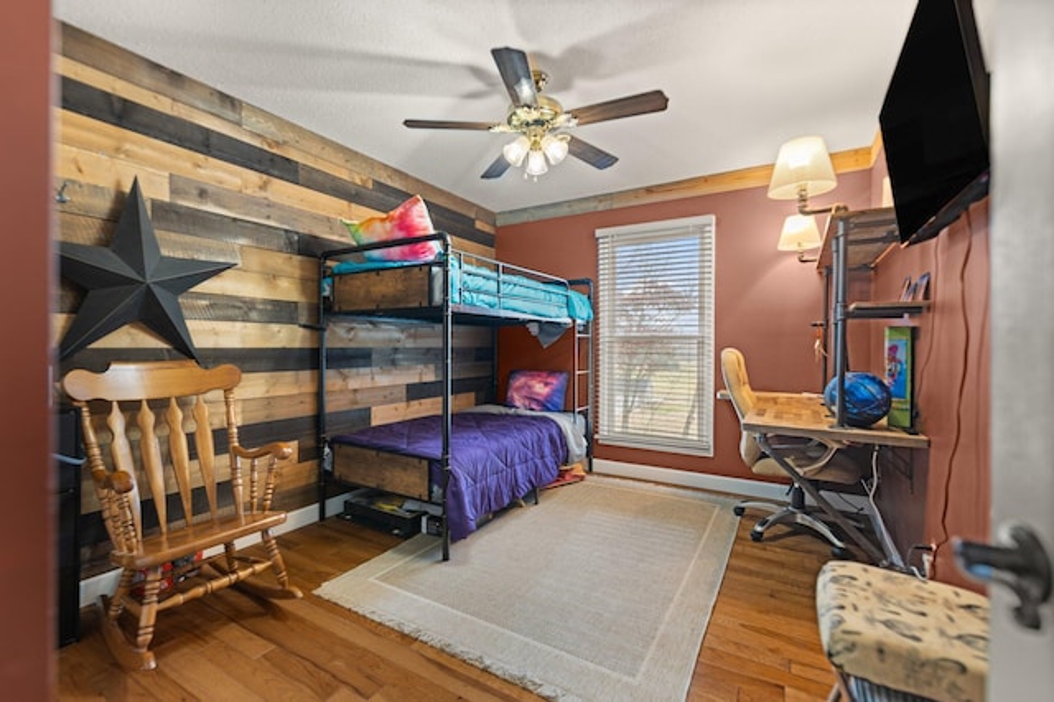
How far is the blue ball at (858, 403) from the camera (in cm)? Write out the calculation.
Opposite edges: (823, 398), (892, 398)
Actual size ≈ 28.0 cm
Size in the image = 892 - 823 = 69 px
Focal length ≈ 440 px
Distance = focal length × actual size / size in the image = 440 × 28.0 / 69 = 178.6 cm
